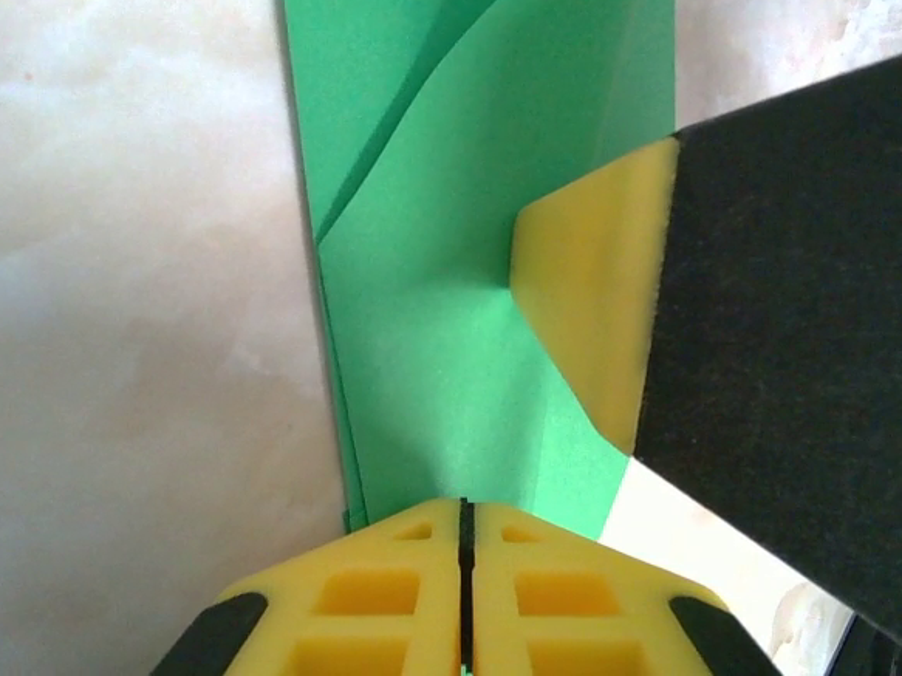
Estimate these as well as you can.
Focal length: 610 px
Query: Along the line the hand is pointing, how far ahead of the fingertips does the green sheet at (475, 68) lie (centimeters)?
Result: 3.3 centimeters
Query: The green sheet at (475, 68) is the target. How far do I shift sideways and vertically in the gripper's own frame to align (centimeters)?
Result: 0.1 centimeters to the right and 6.4 centimeters up
